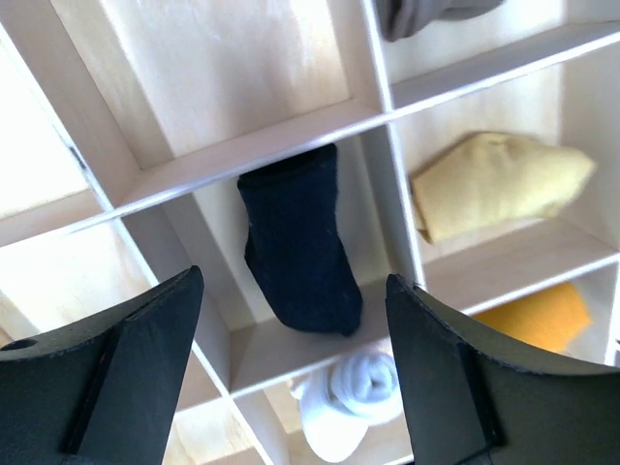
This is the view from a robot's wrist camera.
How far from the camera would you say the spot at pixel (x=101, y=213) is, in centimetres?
The depth is 13.9 centimetres.

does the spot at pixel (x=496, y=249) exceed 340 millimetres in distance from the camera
no

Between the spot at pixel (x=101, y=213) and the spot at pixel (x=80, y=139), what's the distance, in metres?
Best guess: 0.027 metres.

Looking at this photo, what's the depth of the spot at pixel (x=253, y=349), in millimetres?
It's 211 millimetres away.

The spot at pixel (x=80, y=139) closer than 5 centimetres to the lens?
no

